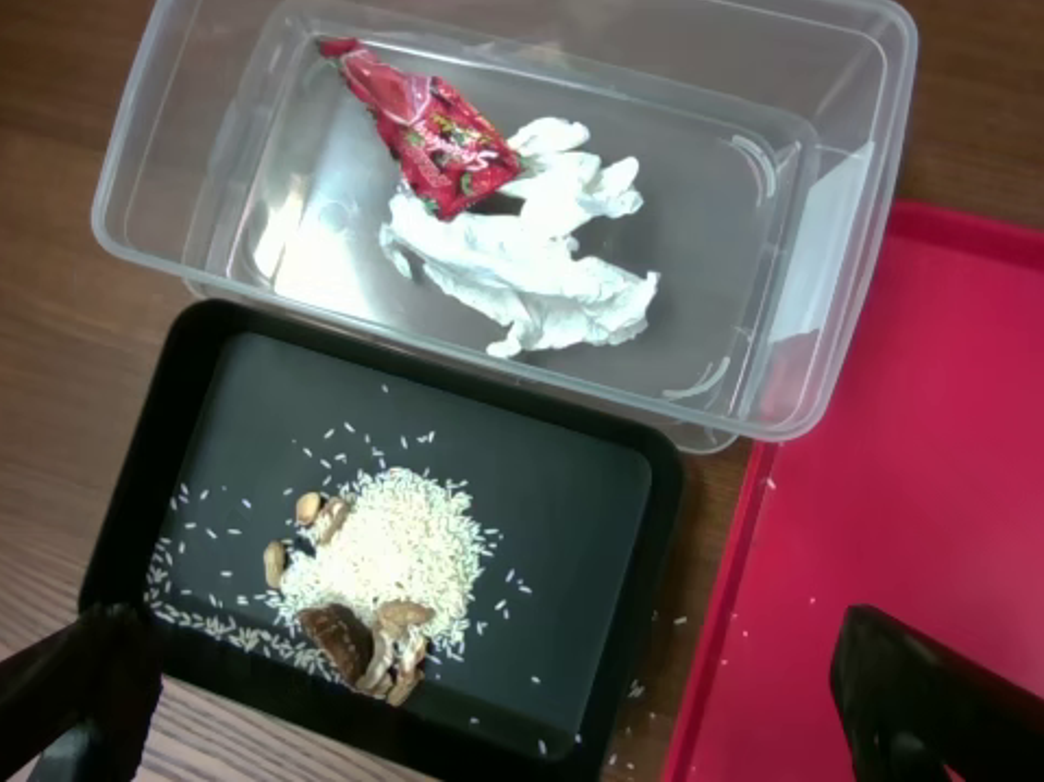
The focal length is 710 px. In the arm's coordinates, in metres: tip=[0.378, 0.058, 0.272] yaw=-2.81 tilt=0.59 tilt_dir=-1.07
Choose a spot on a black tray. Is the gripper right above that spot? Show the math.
Black tray: at (264, 382)
Spot straight below the gripper: (550, 525)
Offset right in the image ≈ -0.159 m
Offset up in the image ≈ 0.075 m
Image right, in the arm's axes = (cos(yaw), sin(yaw)) = (cos(-2.81), sin(-2.81)) = (-0.946, -0.326)
Image up, in the arm's axes = (-sin(yaw), cos(yaw)) = (0.326, -0.946)
Move = offset right · image right + offset up · image up = -0.159 · (-0.946, -0.326) + 0.075 · (0.326, -0.946) = (0.175, -0.019) m
Target = tip + move = (0.378, 0.058) + (0.175, -0.019) = (0.553, 0.039) m
Length of the move = √(0.175² + (-0.019)²) = 0.176 m
Lined up (within 0.02 m)? 0.176 ≥ 0.02, so no
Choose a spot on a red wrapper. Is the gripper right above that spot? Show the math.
Red wrapper: at (454, 153)
Spot straight below the gripper: (550, 525)
Offset right in the image ≈ -0.050 m
Offset up in the image ≈ 0.190 m
Image right, in the arm's axes = (cos(yaw), sin(yaw)) = (cos(-2.81), sin(-2.81)) = (-0.946, -0.326)
Image up, in the arm's axes = (-sin(yaw), cos(yaw)) = (0.326, -0.946)
Move = offset right · image right + offset up · image up = -0.050 · (-0.946, -0.326) + 0.190 · (0.326, -0.946) = (0.109, -0.163) m
Target = tip + move = (0.378, 0.058) + (0.109, -0.163) = (0.487, -0.105) m
Length of the move = √(0.109² + (-0.163)²) = 0.196 m
Lined up (within 0.02 m)? 0.196 ≥ 0.02, so no
